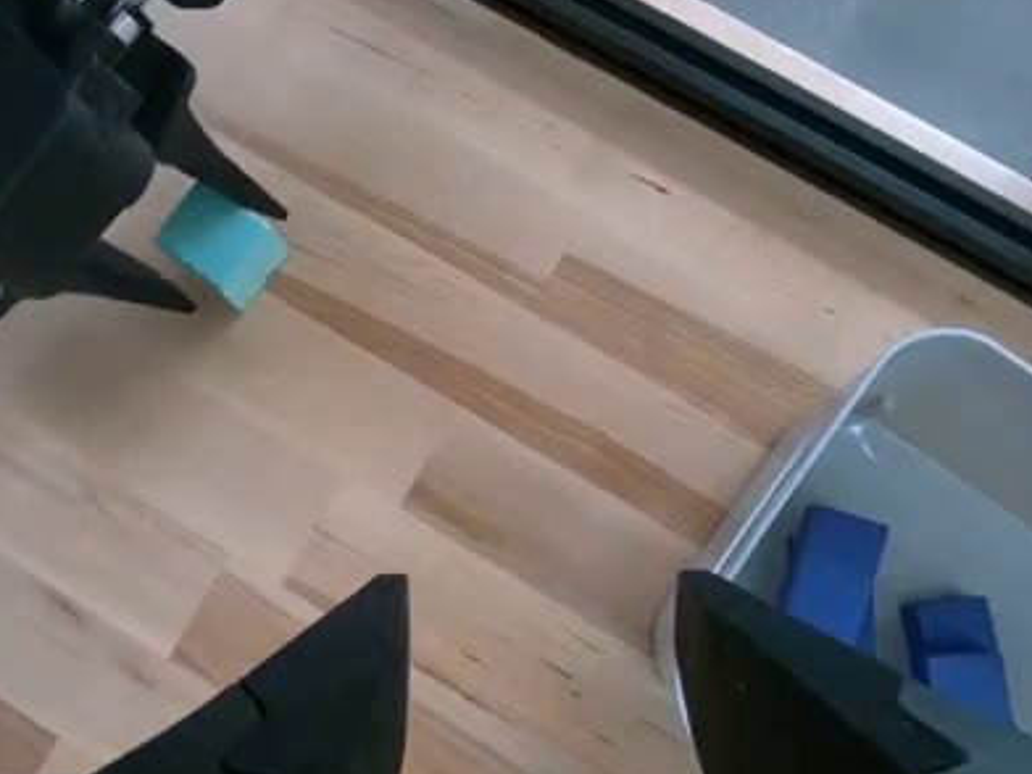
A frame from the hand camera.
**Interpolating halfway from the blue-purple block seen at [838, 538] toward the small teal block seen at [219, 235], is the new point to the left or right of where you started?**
left

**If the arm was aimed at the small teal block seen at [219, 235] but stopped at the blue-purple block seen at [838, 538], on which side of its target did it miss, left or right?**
right

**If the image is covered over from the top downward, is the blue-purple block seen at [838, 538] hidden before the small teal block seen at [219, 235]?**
no

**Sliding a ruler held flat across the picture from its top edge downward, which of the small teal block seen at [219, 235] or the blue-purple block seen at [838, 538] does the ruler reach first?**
the small teal block

